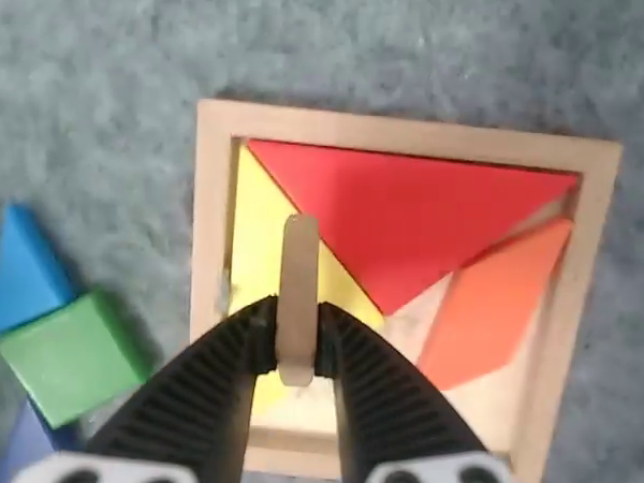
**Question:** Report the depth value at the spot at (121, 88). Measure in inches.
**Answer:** I'd say 5.8 inches.

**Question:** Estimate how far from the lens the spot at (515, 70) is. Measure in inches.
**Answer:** Looks like 5.5 inches.

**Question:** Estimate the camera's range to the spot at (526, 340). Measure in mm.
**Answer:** 156 millimetres from the camera.

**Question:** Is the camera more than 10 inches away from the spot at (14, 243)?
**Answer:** No

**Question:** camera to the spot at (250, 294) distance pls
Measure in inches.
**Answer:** I'd say 5.9 inches.

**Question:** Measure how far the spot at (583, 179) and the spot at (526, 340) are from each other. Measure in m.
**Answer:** Roughly 0.053 metres.

